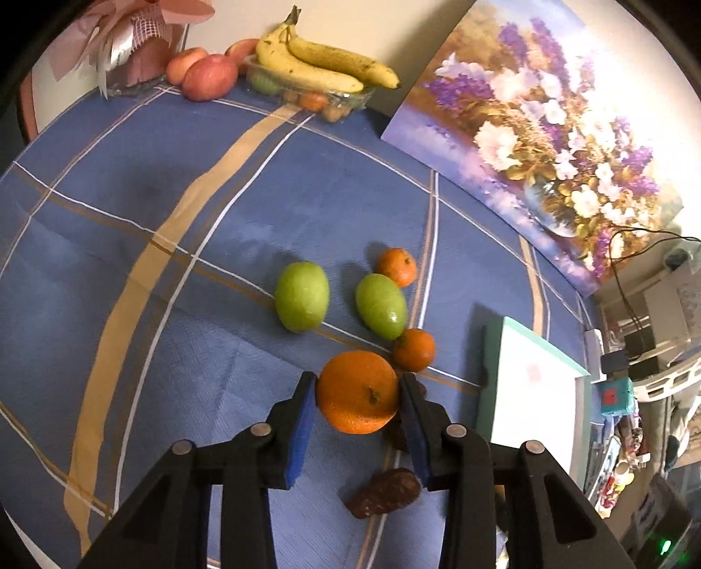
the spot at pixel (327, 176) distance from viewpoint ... 26 cm.
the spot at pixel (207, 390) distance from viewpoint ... 15 cm.
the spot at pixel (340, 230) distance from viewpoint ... 24 cm.
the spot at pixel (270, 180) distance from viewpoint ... 23 cm.
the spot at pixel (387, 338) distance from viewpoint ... 21 cm.
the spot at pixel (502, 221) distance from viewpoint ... 39 cm.
